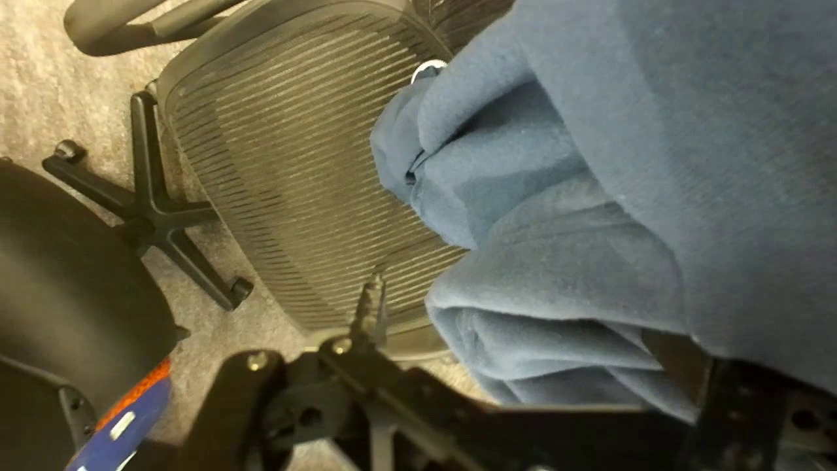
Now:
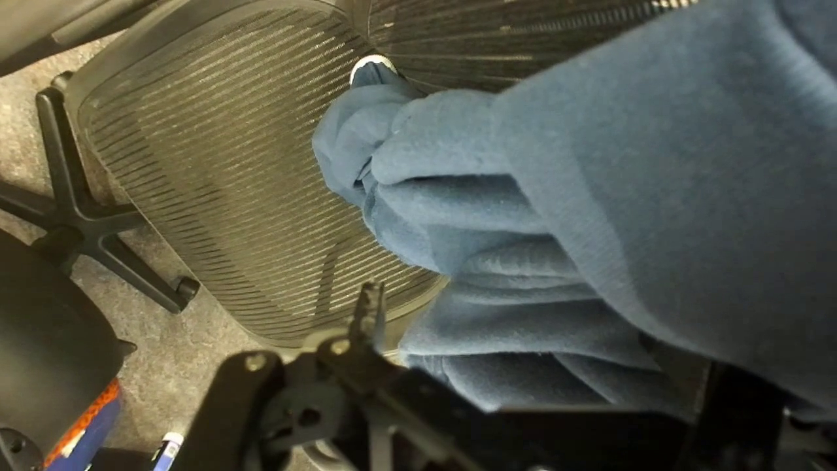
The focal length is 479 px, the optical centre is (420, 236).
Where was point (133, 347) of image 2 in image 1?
[188, 335]
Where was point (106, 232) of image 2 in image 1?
[175, 226]
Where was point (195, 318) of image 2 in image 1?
[245, 319]
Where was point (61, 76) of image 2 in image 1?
[154, 81]
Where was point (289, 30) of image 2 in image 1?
[358, 33]
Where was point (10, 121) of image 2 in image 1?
[106, 120]
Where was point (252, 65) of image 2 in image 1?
[322, 63]
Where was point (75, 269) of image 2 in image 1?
[144, 261]
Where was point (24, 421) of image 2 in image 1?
[85, 382]
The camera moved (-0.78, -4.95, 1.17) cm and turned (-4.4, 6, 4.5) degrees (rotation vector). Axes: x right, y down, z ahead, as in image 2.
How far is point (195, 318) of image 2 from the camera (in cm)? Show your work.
Same point in image 1: (245, 319)
Lens distortion: small
Corrected for the turn = (245, 319) rotated by (4.4, -6, -4.5) degrees = (194, 300)
Shift in y = 300 − 318 = -18 px
Pixels from centre = 300 − 236 = 64 px
Depth = (focal length × move down − pixels from centre × move ahead) / shift = (479 × (-4.95) − 64 × 1.17) / (-18) = (-2371.05 − 74.88) / (-18) = -2445.93 / (-18) = 135.9 cm
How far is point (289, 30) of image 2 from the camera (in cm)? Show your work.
Same point in image 1: (358, 33)
Lens distortion: small
Corrected for the turn = (358, 33) rotated by (4.4, -6, -4.5) degrees = (285, -9)
Shift in y = -9 − 30 = -39 px
Pixels from centre = -9 − 236 = -245 px
Depth = (focal length × move down − pixels from centre × move ahead) / shift = (479 × (-4.95) − (-245) × 1.17) / (-39) = (-2371.05 − (-286.65)) / (-39) = -2084.4 / (-39) = 53.4 cm
